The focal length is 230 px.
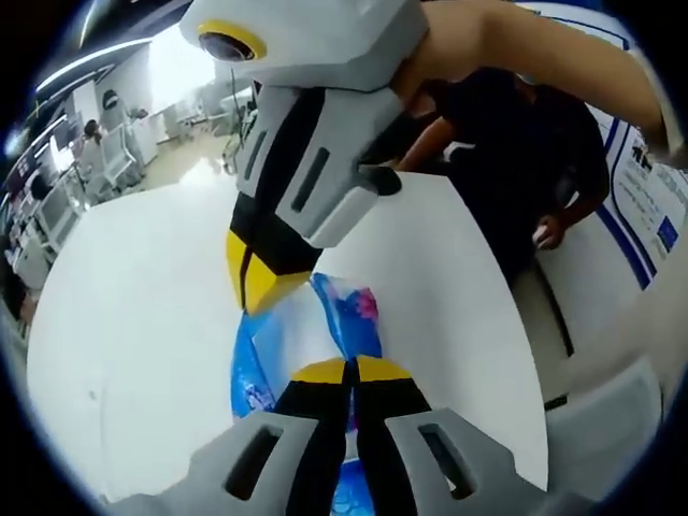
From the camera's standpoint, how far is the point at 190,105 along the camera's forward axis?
252.2cm

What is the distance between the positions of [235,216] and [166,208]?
40.7 centimetres

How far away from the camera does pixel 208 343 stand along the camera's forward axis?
0.642 ft

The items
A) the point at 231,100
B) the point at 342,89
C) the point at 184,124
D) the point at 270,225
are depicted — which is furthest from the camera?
the point at 184,124

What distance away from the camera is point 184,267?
0.256m

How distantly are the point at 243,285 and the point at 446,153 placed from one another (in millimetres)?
1003

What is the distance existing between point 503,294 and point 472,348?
10.2cm

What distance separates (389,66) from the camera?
0.048 meters

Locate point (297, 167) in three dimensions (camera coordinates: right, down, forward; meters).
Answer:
(-0.025, -0.041, 0.097)

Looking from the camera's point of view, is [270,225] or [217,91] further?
[217,91]

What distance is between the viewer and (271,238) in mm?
94

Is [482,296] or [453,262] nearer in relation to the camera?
[482,296]

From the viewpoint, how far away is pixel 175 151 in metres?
2.540

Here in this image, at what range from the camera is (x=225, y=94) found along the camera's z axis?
243.6cm

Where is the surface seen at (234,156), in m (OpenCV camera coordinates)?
(-1.330, -1.134, 2.154)

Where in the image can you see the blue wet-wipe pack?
[343, 312]

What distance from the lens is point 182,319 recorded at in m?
0.208
